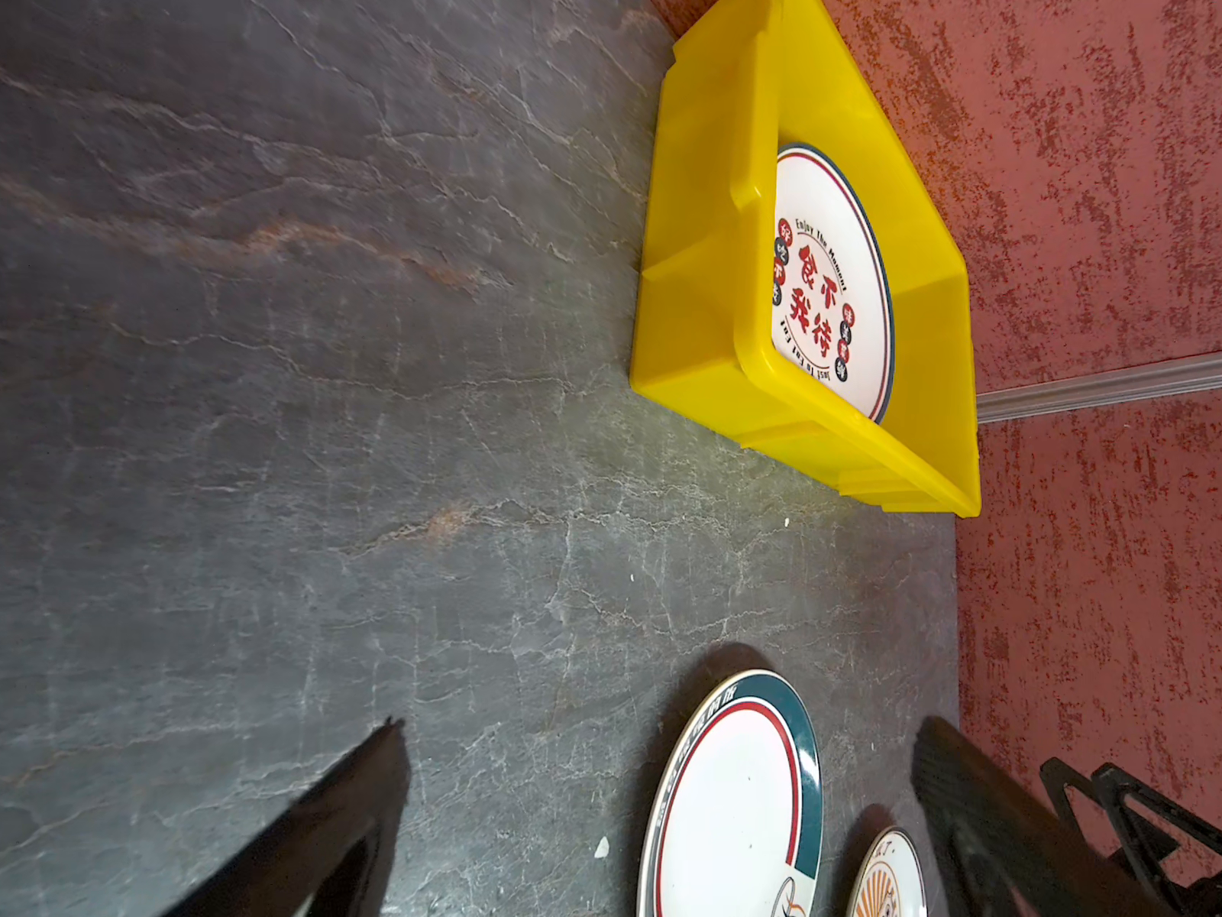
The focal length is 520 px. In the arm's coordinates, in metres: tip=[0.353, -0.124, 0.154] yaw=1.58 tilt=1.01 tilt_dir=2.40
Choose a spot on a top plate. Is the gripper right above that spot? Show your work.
Top plate: at (730, 857)
Spot straight below the gripper: (379, 658)
Offset right in the picture ~ 0.209 m
Offset up in the picture ~ -0.132 m
Picture right, in the arm's axes = (cos(yaw), sin(yaw)) = (cos(1.58), sin(1.58)) = (-0.009, 1.000)
Picture up, in the arm's axes = (-sin(yaw), cos(yaw)) = (-1.000, -0.009)
Move = offset right * picture right + offset up * picture up = 0.209 * (-0.009, 1.000) + (-0.132) * (-1.000, -0.009) = (0.130, 0.210) m
New position = tip + move = (0.353, -0.124) + (0.130, 0.210) = (0.483, 0.086) m
Distance to move = sqrt(0.130**2 + 0.210**2) = 0.247 m
Lined up (within 0.02 m)? 0.247 >= 0.02, so no
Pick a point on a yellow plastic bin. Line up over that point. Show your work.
Yellow plastic bin: at (709, 367)
Spot straight below the gripper: (379, 658)
Offset right in the picture ~ 0.112 m
Offset up in the picture ~ 0.118 m
Picture right, in the arm's axes = (cos(yaw), sin(yaw)) = (cos(1.58), sin(1.58)) = (-0.009, 1.000)
Picture up, in the arm's axes = (-sin(yaw), cos(yaw)) = (-1.000, -0.009)
Move = offset right * picture right + offset up * picture up = 0.112 * (-0.009, 1.000) + 0.118 * (-1.000, -0.009) = (-0.119, 0.111) m
New position = tip + move = (0.353, -0.124) + (-0.119, 0.111) = (0.234, -0.013) m
Distance to move = sqrt((-0.119)**2 + 0.111**2) = 0.163 m
Already lined up (within 0.02 m)? 0.163 >= 0.02, so no
